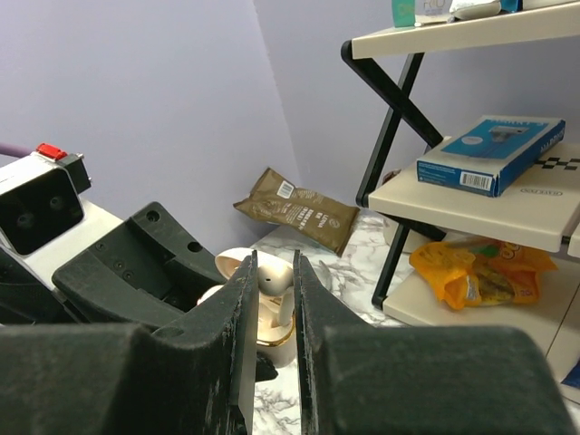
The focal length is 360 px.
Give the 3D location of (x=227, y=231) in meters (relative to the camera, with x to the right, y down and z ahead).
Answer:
(-0.164, 0.031, 0.896)

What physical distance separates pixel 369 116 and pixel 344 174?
0.591ft

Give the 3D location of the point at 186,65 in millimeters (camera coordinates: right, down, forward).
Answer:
(-222, -321, 740)

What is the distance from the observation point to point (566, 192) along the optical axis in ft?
1.332

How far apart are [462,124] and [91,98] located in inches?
26.37

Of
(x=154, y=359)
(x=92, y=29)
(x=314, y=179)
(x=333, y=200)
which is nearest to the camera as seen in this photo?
(x=154, y=359)

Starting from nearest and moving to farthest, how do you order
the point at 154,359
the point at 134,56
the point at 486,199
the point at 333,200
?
the point at 154,359, the point at 486,199, the point at 134,56, the point at 333,200

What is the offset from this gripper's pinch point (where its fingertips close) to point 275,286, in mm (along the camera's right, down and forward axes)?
(-1, 10, 5)

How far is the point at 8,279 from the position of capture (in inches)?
9.02

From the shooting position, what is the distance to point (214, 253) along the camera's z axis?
2.904ft

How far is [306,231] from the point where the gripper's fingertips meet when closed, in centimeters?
64.3

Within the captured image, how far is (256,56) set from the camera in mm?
856

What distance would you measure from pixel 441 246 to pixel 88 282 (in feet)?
1.739

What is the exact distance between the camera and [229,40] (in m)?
0.798

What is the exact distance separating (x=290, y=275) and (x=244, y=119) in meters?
0.769

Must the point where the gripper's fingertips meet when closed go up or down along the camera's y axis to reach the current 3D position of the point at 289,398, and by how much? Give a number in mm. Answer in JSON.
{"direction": "down", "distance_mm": 242}

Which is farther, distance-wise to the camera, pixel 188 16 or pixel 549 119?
pixel 188 16

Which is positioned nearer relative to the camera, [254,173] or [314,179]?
[254,173]

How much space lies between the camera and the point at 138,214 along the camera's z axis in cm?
21.3

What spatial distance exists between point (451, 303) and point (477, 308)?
50 mm

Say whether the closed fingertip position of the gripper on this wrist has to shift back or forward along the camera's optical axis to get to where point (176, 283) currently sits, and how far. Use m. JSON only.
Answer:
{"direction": "forward", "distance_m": 0.074}

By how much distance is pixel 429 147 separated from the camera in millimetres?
640

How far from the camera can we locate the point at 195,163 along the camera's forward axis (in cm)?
80.0

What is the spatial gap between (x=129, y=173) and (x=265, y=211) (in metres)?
0.299

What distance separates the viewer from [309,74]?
32.43 inches

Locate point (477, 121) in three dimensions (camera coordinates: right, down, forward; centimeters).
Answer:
(29.8, -15.7, 56.9)

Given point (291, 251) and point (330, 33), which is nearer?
point (330, 33)
